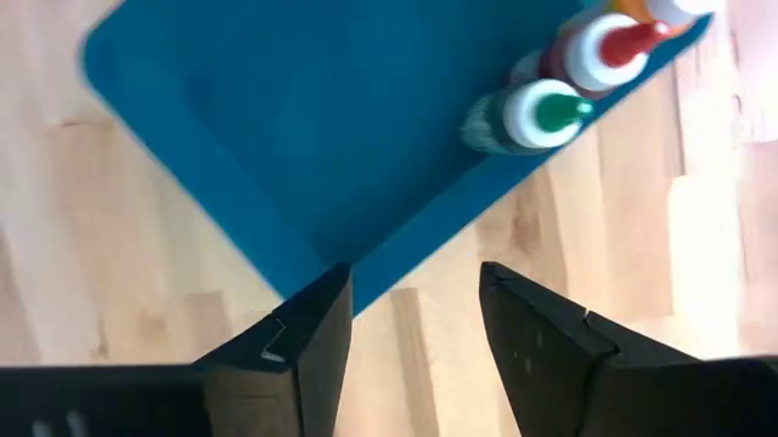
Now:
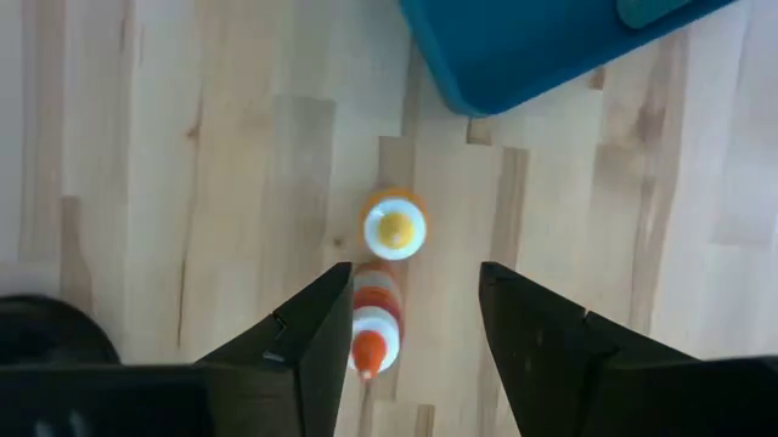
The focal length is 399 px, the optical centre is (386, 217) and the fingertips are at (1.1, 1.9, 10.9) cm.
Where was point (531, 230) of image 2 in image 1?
[437, 354]
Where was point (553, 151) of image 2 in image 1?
[439, 281]
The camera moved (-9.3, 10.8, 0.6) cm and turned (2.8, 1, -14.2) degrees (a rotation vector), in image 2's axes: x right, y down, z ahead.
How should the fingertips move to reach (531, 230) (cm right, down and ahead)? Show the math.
Match in image 1: (437, 354)
Lens distortion: small
Corrected for the turn = (437, 354) rotated by (-2.8, -1, 14.2) degrees = (393, 383)
Parallax in y = 383 - 230 = 153 px
Pixels from centre = 383 - 217 = 166 px
Depth = (focal length * move down - pixels from centre * move ahead) / parallax = (399 * 10.8 - 166 * 0.6) / 153 = (4309.2 - 99.6) / 153 = 4209.6 / 153 = 27.5 cm
Right of the camera = (x - centre x) * depth / focal length = (531 - 386) * 27.5 / 399 = 10.0 cm
Down from the camera = (y - centre y) * depth / focal length = (230 - 217) * 27.5 / 399 = 0.9 cm
From the fingertips = (right, down, depth) - fingertips = (10.0, 0.9, 27.5) - (1.1, 1.9, 10.9) = (8.9, -1.0, 16.6) cm
If I closed now, would that point be between the fingertips? no
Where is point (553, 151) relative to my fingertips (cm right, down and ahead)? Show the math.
Match in image 1: (439, 281)
Lens distortion: small
Corrected for the turn = (439, 281) rotated by (-2.8, -1, 14.2) degrees = (413, 311)
Parallax in y = 311 - 151 = 160 px
Pixels from centre = 311 - 217 = 94 px
Depth = (focal length * move down - pixels from centre * move ahead) / parallax = (399 * 10.8 - 94 * 0.6) / 160 = (4309.2 - 56.4) / 160 = 4252.8 / 160 = 26.6 cm
Right of the camera = (x - centre x) * depth / focal length = (553 - 386) * 26.6 / 399 = 11.1 cm
Down from the camera = (y - centre y) * depth / focal length = (151 - 217) * 26.6 / 399 = -4.4 cm
From the fingertips = (right, down, depth) - fingertips = (11.1, -4.4, 26.6) - (1.1, 1.9, 10.9) = (10.0, -6.3, 15.7) cm
If I closed now, would that point be between the fingertips? no
